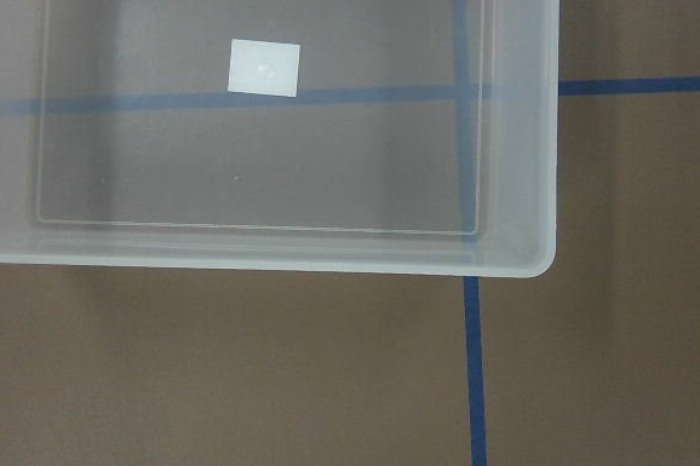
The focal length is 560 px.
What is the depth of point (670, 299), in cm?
38.0
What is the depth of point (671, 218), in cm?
38.1
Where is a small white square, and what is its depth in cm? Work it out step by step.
Position in the image: (264, 67)
Edges: (231, 65), (298, 71)
Size in pixels = sqrt((298 - 231)**2 + (71 - 65)**2) = 67 px
True size ~ 4.5 cm
Distance = focal length * true size / size in pixels = 560 * 4.5 / 67 = 37.6 cm
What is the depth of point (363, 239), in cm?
37.2
